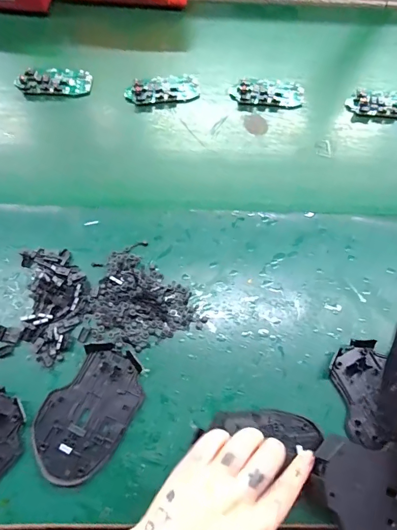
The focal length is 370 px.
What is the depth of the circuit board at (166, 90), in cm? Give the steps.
Endpoints: (123, 94), (199, 87)
Actual size: about 10.2 cm
Size in the image = sqrt((199 - 123)^2 + (94 - 87)^2) = 76 px
Depth = focal length * actual size / size in the image = 370 * 10.2 / 76 = 49.7 cm
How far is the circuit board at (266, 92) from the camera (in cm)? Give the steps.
Endpoints: (228, 90), (303, 97)
Actual size: about 10.3 cm
Size in the image = sqrt((303 - 228)^2 + (97 - 90)^2) = 75 px
Depth = focal length * actual size / size in the image = 370 * 10.3 / 75 = 50.8 cm
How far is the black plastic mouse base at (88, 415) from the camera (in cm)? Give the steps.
Endpoints: (129, 351), (45, 478)
Actual size: about 13.5 cm
Size in the image = sqrt((129 - 45)^2 + (478 - 351)^2) = 152 px
Depth = focal length * actual size / size in the image = 370 * 13.5 / 152 = 32.9 cm
